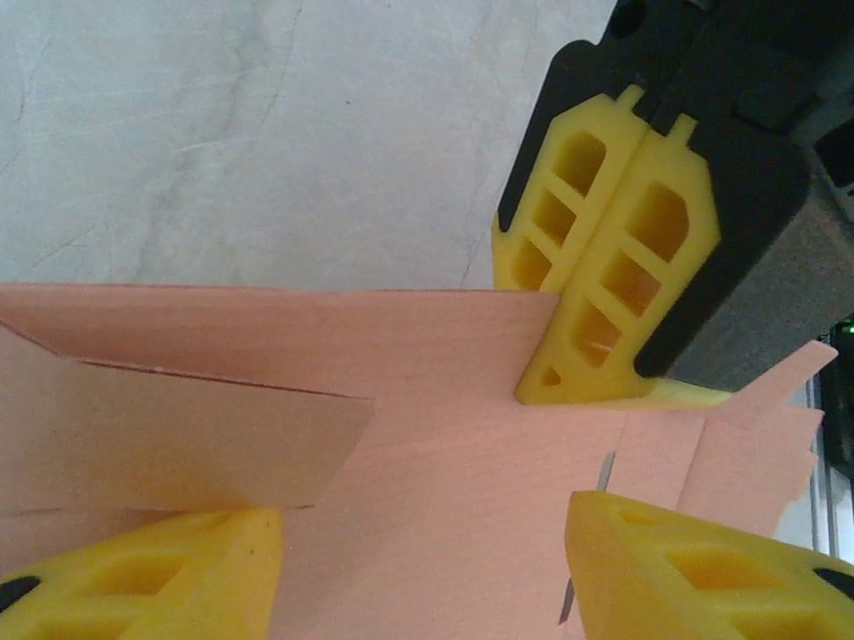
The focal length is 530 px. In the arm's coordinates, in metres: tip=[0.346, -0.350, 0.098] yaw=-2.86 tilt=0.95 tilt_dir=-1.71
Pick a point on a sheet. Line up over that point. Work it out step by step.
Sheet: pixel (439, 400)
Spot straight below the gripper: (378, 521)
Offset right in the image ~ 0.003 m
Offset up in the image ~ 0.022 m
Image right, in the arm's axes = (cos(yaw), sin(yaw)) = (cos(-2.86), sin(-2.86)) = (-0.961, -0.278)
Image up, in the arm's axes = (-sin(yaw), cos(yaw)) = (0.278, -0.961)
Move = offset right * image right + offset up * image up = 0.003 * (-0.961, -0.278) + 0.022 * (0.278, -0.961) = (0.003, -0.022) m
Goal = tip + move = (0.346, -0.350) + (0.003, -0.022) = (0.349, -0.372) m
Length of the move = sqrt(0.003**2 + (-0.022)**2) = 0.022 m
Lined up before the move (within 0.02 m)? 0.022 >= 0.02, so no
